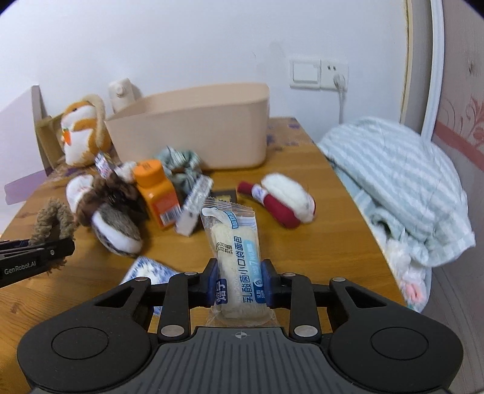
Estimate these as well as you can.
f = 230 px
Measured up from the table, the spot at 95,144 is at 2.3 inches.
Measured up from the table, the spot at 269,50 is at 7.7 inches.
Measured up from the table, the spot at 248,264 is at 3.4 inches.
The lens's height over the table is 7.6 inches.
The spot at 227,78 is 4.8 inches above the table.
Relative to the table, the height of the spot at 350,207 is 0.0 inches.
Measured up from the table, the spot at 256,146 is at 1.8 inches.
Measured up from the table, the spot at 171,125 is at 3.8 inches.
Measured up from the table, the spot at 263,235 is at 0.0 inches.
